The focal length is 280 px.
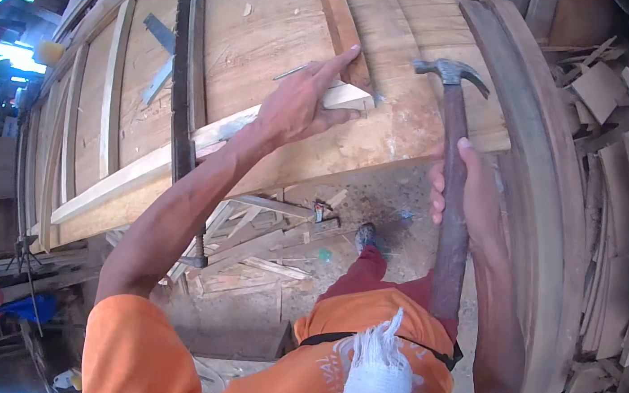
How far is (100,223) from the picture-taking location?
0.586 m

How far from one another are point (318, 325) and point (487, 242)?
1.040 ft

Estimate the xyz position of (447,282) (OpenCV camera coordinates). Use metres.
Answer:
(0.159, 0.097, 0.286)

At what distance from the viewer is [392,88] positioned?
0.387 metres

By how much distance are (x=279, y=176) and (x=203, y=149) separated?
0.136 metres

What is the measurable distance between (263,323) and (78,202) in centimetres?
134.5

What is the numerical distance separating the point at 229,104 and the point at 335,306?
416mm

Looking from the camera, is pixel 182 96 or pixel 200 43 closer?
pixel 182 96

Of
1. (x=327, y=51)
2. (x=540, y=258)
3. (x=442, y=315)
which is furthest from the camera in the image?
(x=540, y=258)

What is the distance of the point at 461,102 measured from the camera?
30.2cm

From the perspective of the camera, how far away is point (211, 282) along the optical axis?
1.730m

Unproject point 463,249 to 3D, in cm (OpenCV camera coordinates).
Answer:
(17.7, 5.8, 28.8)

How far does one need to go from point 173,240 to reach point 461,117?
36.7cm

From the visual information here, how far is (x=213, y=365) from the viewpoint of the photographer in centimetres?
119.1

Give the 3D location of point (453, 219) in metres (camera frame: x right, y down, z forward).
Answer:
(0.163, 0.024, 0.293)

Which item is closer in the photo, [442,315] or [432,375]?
[442,315]

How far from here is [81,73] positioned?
661mm

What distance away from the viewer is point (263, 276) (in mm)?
1628

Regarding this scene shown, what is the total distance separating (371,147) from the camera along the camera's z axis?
0.393 meters

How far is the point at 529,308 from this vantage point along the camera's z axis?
3.104 ft

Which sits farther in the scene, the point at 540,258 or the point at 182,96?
the point at 540,258

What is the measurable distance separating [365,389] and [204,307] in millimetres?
1916

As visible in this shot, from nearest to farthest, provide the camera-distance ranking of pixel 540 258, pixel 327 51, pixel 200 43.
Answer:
pixel 327 51 < pixel 200 43 < pixel 540 258
